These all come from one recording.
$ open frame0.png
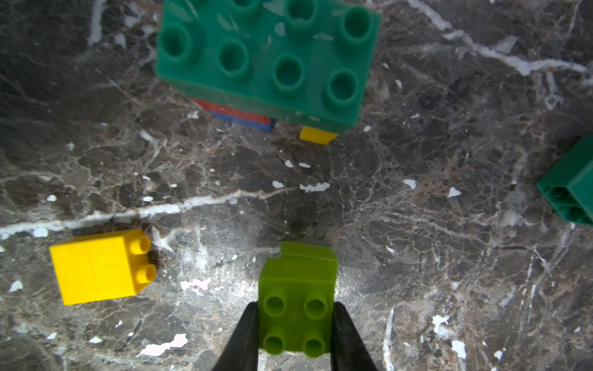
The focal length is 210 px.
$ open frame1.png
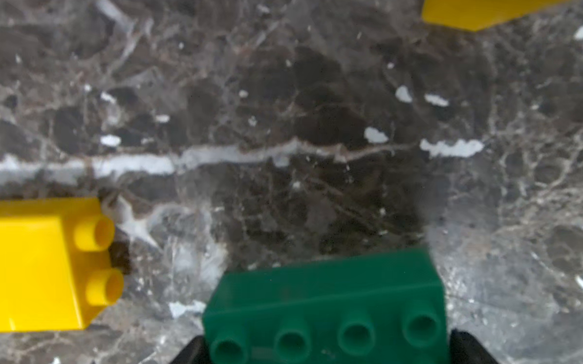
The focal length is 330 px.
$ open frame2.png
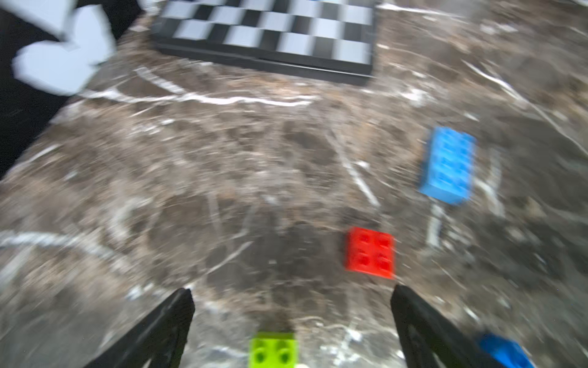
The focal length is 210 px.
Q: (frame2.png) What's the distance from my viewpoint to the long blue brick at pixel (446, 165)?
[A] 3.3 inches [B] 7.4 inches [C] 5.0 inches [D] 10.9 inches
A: B
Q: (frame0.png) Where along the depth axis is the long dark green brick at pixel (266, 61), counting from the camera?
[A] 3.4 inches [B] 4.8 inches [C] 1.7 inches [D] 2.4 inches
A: D
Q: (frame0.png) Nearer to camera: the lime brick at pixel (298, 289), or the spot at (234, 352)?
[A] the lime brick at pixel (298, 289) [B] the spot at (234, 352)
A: B
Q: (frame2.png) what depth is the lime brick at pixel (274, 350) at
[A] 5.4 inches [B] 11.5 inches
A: A
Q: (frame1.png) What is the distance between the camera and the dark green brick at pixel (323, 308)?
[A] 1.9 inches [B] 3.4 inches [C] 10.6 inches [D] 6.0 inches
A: B
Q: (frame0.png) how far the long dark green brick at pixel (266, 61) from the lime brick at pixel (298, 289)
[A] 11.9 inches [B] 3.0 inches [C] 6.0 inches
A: B
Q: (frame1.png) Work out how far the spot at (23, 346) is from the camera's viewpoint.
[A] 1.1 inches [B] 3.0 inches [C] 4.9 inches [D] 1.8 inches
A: C
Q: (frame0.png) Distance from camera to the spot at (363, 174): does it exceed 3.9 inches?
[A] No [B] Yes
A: B
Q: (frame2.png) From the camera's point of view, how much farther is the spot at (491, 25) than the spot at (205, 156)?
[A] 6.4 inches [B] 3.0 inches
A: B
